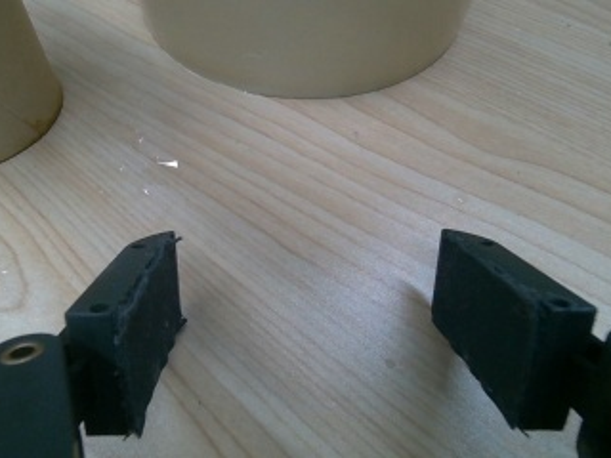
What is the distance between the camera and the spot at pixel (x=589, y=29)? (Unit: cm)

The spot at pixel (x=589, y=29) sits about 17.6 centimeters away.

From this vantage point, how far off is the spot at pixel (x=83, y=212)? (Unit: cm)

Around 11.7 centimeters.

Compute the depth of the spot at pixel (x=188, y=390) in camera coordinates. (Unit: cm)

It's roughly 9.5 centimeters from the lens.

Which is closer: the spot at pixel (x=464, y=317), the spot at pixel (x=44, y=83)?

Pretty sure it's the spot at pixel (x=464, y=317).

